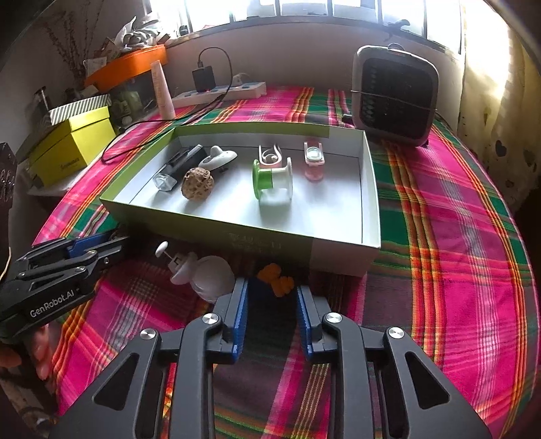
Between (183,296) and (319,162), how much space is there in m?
0.153

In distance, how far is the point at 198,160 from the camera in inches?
8.66

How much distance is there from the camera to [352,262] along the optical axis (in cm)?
11.4

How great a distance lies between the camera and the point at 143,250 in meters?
0.157

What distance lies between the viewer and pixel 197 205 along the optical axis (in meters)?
0.181

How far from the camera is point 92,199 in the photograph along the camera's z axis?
226 mm

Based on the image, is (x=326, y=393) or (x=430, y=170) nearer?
(x=326, y=393)

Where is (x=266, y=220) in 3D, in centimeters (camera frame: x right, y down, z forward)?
(-0.1, -0.5, 16.3)

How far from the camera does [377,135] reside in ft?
0.778

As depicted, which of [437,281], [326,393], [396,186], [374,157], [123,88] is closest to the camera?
[326,393]

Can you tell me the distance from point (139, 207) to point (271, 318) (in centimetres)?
12.4

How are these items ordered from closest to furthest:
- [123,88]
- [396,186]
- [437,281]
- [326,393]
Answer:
[326,393]
[437,281]
[396,186]
[123,88]

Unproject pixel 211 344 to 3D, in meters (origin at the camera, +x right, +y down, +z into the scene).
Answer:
(-0.022, 0.045, 0.068)

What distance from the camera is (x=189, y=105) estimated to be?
0.435 meters

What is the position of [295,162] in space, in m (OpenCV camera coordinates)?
(0.027, -0.066, 0.208)

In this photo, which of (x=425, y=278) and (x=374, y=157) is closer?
(x=425, y=278)

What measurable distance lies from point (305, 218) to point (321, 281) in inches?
2.11

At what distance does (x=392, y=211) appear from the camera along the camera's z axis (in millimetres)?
158

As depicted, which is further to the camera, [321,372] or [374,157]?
[374,157]

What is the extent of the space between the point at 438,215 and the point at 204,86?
53.9 cm

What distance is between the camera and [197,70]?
0.379 metres

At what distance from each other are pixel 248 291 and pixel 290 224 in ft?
0.223
